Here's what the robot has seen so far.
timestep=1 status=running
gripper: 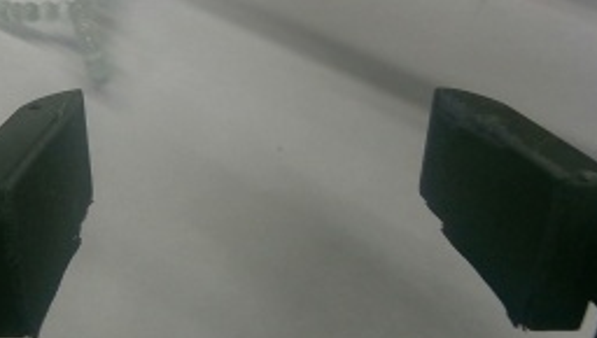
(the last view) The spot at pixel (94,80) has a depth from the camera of 141 mm.
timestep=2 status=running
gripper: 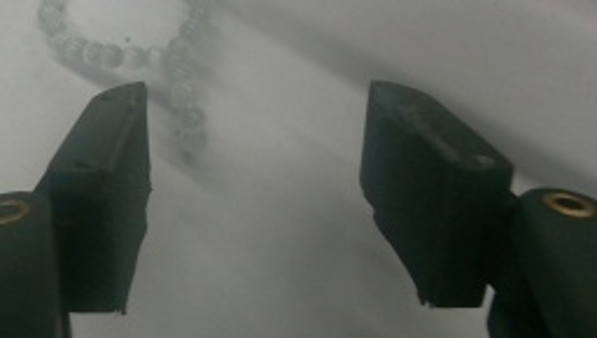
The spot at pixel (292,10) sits 137 mm from the camera.
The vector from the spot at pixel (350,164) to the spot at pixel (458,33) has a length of 49 mm.
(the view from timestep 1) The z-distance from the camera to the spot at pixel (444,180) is 104 mm.
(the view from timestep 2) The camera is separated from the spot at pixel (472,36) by 141 mm.
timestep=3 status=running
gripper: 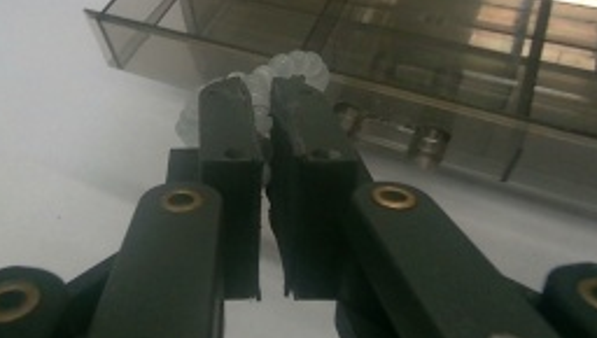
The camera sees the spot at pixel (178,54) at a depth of 171 mm.
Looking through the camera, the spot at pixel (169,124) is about 268 mm away.
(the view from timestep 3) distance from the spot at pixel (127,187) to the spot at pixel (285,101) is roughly 167 mm
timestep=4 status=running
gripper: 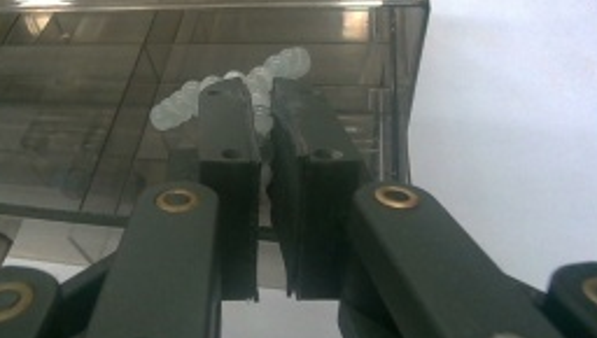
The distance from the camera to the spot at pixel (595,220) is 215 mm.
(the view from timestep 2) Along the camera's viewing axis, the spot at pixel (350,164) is 124 mm out.
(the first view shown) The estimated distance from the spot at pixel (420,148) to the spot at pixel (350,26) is 44 mm.
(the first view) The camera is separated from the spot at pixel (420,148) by 145 mm.
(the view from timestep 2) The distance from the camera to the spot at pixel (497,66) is 138 mm.
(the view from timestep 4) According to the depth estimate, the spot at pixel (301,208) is 84 mm from the camera.
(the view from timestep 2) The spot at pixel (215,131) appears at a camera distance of 122 mm.
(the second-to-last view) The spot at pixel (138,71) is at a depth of 190 mm.
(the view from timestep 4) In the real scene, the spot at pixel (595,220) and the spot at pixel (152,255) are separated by 200 mm, point to point.
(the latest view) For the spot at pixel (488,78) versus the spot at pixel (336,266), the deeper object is the spot at pixel (488,78).
